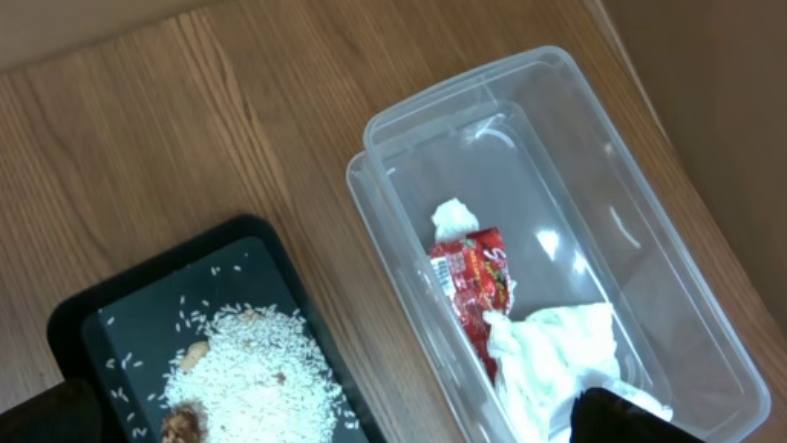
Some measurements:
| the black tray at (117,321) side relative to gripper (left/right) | Left |
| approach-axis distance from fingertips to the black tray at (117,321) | 25.9 centimetres |
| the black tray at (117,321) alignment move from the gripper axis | 18.1 centimetres to the left and 17.0 centimetres down |
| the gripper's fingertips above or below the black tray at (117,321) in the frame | Below |
